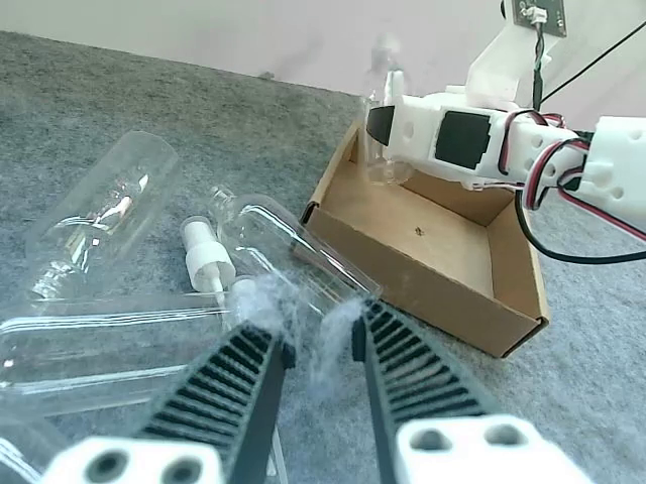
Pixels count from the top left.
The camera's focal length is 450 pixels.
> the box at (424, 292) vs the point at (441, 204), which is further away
The point at (441, 204)
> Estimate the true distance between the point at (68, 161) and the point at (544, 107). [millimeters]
Approx. 590 mm
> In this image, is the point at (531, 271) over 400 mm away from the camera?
No
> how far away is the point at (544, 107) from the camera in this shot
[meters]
Approx. 0.625 m
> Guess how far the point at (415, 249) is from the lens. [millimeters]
Approx. 342 mm
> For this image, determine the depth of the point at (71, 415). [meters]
Approx. 0.176 m
